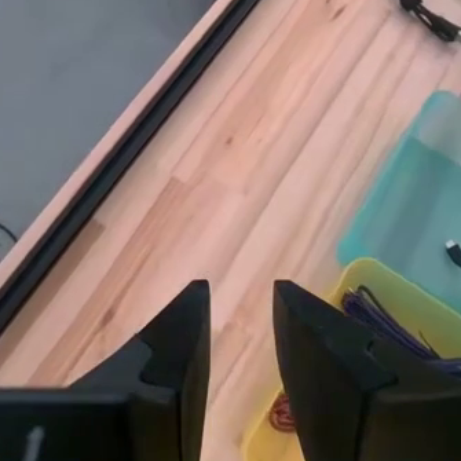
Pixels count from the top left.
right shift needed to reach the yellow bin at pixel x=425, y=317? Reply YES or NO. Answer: YES.
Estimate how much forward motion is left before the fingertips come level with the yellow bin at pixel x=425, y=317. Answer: 222 millimetres.
